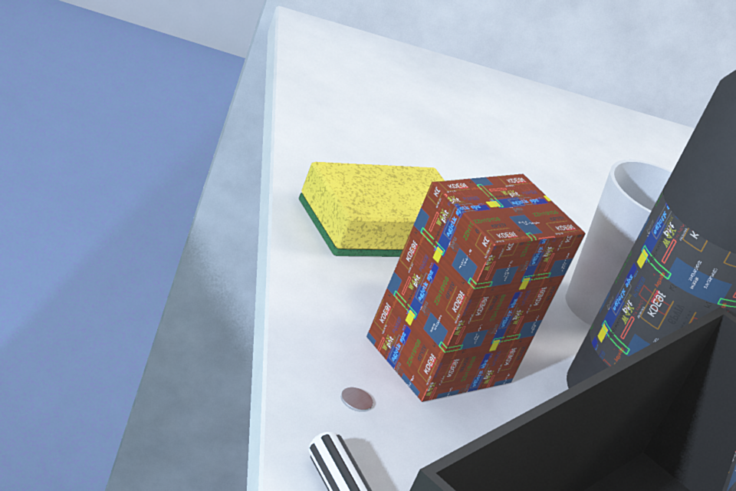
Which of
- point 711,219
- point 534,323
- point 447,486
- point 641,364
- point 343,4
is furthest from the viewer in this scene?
point 343,4

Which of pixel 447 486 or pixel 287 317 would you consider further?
pixel 287 317

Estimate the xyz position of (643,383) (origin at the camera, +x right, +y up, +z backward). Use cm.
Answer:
(16.1, -8.1, -85.7)

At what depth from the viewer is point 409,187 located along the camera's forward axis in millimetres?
1074

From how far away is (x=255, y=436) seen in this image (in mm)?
868

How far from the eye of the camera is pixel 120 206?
267.7 cm

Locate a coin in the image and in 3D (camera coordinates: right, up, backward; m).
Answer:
[356, 399], at (-0.007, -0.094, -0.904)

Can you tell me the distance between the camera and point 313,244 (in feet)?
3.391

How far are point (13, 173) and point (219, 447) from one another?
117.9 centimetres

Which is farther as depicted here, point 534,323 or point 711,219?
point 534,323

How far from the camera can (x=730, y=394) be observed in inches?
35.64

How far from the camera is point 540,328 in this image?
1.042 m

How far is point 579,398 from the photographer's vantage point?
30.76 inches

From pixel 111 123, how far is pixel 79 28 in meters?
0.376

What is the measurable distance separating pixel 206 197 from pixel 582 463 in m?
0.675

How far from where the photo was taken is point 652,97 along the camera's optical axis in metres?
1.405

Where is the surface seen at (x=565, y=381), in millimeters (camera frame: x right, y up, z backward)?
(134, -92, -999)

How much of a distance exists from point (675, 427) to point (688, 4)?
545 millimetres
